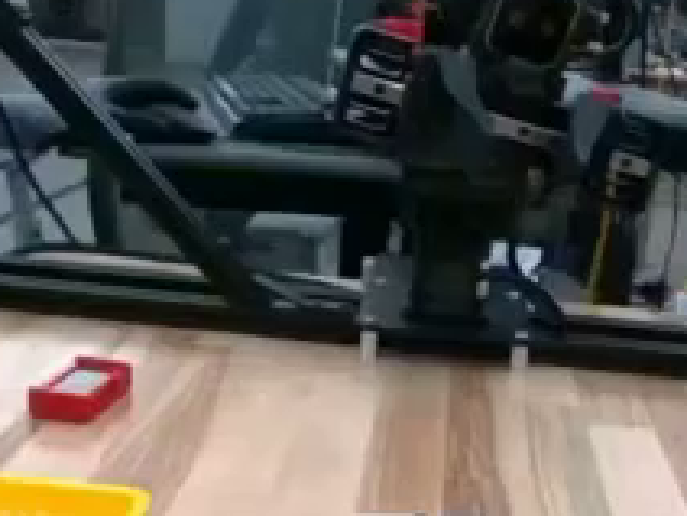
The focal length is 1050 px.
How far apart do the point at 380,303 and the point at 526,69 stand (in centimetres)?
24.8

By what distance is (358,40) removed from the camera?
573 mm

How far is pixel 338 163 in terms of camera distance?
1148mm

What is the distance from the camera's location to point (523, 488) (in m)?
0.551

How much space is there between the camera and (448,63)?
0.563 m

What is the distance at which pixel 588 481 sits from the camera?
1.840ft

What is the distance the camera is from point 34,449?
561 millimetres

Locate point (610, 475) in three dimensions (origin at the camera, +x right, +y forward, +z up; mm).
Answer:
(151, 572, -122)

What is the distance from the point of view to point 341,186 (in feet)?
3.766

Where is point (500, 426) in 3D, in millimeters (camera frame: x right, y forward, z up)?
(97, 631, -103)

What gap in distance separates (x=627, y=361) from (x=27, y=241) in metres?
0.490

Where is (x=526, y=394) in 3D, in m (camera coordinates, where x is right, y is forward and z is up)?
(0.123, 0.691, -0.091)

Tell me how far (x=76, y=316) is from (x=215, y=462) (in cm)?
26.4

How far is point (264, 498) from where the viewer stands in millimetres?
522

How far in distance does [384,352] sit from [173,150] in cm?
47.1

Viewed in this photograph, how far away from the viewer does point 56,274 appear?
0.829 meters

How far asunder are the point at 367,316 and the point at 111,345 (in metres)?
0.176

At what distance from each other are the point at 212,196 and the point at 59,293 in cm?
36.8
